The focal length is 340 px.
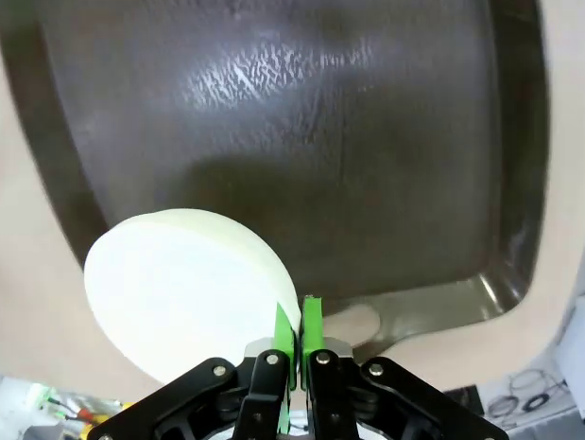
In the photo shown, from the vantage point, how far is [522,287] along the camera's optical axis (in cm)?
18.1

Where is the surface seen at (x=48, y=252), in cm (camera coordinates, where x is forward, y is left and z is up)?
(22.9, 19.9, -2.5)

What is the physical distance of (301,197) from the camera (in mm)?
187

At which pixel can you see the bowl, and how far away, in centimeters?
(181,288), 13.2 centimeters

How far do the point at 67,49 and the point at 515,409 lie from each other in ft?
9.36

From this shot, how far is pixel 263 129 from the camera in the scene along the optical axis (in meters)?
0.17

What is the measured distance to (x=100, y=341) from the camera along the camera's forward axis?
0.912 feet

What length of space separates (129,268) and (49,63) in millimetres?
143

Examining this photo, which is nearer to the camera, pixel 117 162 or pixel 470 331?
pixel 117 162

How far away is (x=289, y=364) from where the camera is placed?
0.10 meters

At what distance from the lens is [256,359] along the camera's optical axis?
0.10 m

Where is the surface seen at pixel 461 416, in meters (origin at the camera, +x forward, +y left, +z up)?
(0.076, -0.047, -0.055)

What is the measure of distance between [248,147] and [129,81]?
0.251 ft

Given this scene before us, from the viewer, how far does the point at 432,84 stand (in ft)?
0.50

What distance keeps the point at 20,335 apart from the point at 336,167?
1.333ft

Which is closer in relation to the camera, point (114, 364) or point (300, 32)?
point (300, 32)

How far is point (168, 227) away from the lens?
11.7cm

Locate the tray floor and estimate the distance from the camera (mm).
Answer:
(291, 135), 172 mm

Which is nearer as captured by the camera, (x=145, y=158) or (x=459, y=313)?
(x=145, y=158)
